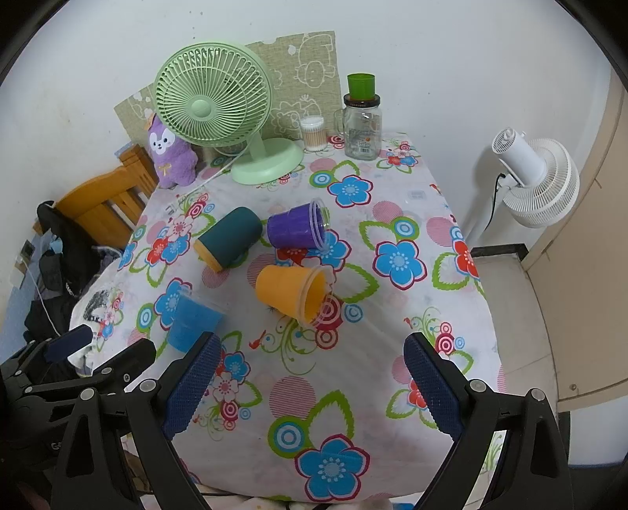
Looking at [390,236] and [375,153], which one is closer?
[390,236]

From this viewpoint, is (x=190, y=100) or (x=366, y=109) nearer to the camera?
(x=190, y=100)

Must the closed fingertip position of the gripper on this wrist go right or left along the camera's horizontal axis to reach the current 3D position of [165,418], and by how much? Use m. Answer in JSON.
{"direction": "left", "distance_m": 0.049}

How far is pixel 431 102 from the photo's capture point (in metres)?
0.47

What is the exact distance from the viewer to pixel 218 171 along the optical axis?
539mm

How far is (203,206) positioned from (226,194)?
59 millimetres

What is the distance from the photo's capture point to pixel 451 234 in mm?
357

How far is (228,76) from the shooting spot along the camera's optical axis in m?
0.26

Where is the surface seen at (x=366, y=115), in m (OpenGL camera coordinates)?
(0.105, 0.296, -0.395)

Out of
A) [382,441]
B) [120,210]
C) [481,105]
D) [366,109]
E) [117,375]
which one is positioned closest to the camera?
[117,375]

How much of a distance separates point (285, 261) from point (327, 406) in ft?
0.72

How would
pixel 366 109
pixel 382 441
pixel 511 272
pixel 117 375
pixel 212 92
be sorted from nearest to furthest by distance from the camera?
pixel 117 375
pixel 382 441
pixel 212 92
pixel 366 109
pixel 511 272

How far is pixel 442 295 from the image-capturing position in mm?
306

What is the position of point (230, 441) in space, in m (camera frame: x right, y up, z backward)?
(-0.107, -0.226, -0.243)

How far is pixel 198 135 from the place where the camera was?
0.35m

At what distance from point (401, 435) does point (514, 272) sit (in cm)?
132.8

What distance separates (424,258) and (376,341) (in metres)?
0.15

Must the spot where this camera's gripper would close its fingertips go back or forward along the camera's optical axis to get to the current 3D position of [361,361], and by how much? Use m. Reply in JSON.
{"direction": "forward", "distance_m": 0.152}

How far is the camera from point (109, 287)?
561mm

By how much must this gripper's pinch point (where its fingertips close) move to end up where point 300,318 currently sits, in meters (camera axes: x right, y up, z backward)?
(-0.015, -0.023, -0.148)

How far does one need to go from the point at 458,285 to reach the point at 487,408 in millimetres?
302

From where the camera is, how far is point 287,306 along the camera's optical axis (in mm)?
277

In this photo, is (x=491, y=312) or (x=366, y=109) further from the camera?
(x=491, y=312)

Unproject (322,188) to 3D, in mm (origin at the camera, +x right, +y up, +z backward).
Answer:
(20, 156, -455)

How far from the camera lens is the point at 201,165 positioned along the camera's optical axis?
1.952 feet

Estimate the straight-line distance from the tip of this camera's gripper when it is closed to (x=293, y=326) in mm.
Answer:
197

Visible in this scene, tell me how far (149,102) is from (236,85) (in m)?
0.39
